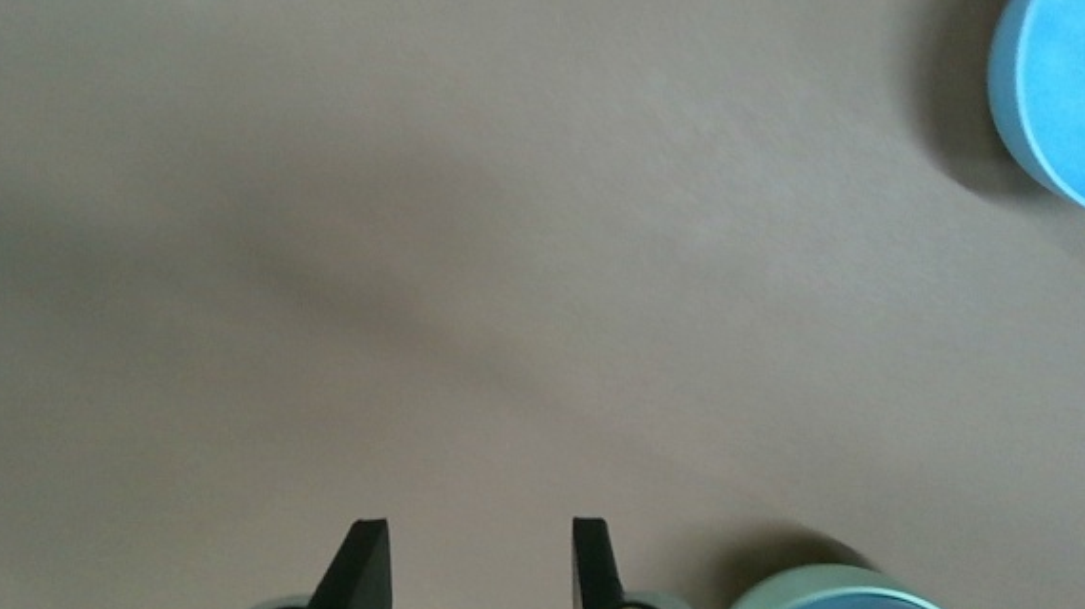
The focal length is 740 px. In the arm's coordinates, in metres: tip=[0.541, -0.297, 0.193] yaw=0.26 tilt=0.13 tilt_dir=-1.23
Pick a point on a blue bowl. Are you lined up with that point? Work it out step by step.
Blue bowl: pixel (1061, 48)
Going straight down, the gripper lands at: (501, 317)
Gap right in the image ~ 0.254 m
Gap up in the image ~ 0.123 m
Image right, in the arm's axes = (cos(yaw), sin(yaw)) = (cos(0.26), sin(0.26)) = (0.966, 0.257)
Image up, in the arm's axes = (-sin(yaw), cos(yaw)) = (-0.257, 0.966)
Move = gap right * image right + gap up * image up = 0.254 * (0.966, 0.257) + 0.123 * (-0.257, 0.966) = (0.214, 0.184) m
Goal = tip + move = (0.541, -0.297) + (0.214, 0.184) = (0.755, -0.113) m
Distance to move = sqrt(0.214**2 + 0.184**2) = 0.282 m
Lined up (within 0.02 m)? 0.282 >= 0.02, so no
